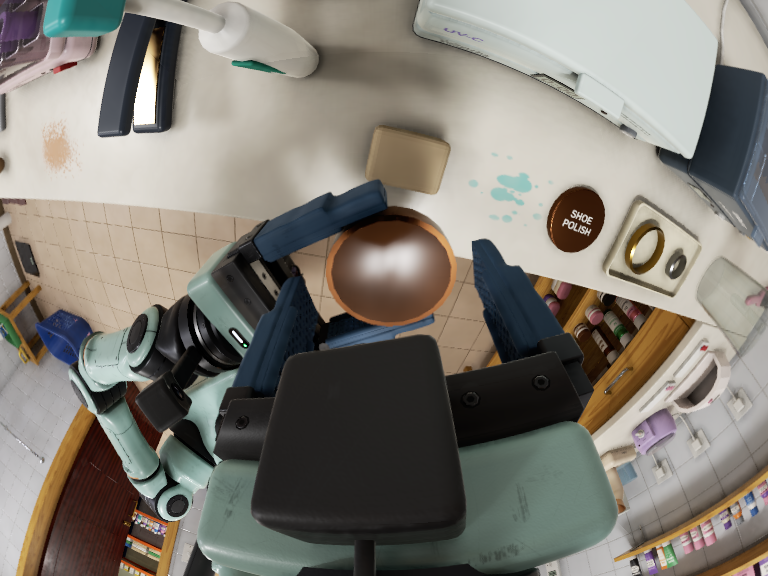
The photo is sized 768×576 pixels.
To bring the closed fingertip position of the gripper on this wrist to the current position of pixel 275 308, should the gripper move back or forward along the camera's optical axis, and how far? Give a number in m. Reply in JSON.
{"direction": "back", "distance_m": 0.025}

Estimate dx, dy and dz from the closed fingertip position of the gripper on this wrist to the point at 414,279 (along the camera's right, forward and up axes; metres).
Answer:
(0.014, 0.006, 0.000)

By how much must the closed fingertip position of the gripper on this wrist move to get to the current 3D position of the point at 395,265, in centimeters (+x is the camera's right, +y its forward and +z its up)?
(0.3, 0.1, 0.8)

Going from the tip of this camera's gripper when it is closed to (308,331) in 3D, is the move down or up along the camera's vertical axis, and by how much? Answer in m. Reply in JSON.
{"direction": "down", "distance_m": 0.026}

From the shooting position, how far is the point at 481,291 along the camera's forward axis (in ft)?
0.46

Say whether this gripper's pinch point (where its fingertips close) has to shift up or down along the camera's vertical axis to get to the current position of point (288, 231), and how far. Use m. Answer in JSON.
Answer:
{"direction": "up", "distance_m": 0.025}

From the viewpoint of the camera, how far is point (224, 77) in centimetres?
18.5

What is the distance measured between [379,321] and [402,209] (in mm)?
69

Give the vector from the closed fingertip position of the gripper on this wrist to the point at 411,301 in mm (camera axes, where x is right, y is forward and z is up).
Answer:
(13, 14, -12)

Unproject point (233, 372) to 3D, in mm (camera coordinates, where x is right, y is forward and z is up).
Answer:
(-241, 426, -135)

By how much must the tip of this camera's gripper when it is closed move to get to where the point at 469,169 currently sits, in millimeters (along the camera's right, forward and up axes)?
(71, 83, 99)

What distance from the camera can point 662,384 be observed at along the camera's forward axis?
49.3 centimetres

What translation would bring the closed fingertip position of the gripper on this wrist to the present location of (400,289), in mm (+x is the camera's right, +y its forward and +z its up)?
(6, 10, -5)

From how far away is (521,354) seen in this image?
0.09 m

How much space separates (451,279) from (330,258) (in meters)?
0.07

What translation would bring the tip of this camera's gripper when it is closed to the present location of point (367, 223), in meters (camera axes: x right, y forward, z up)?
(-0.011, -0.013, 0.027)

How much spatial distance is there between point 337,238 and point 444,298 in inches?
2.75

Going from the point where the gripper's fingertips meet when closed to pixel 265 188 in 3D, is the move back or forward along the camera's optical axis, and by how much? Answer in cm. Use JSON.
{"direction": "forward", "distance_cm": 8.9}

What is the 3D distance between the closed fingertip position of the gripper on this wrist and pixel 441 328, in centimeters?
137.1

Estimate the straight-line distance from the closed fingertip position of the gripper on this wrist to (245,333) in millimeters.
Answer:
99
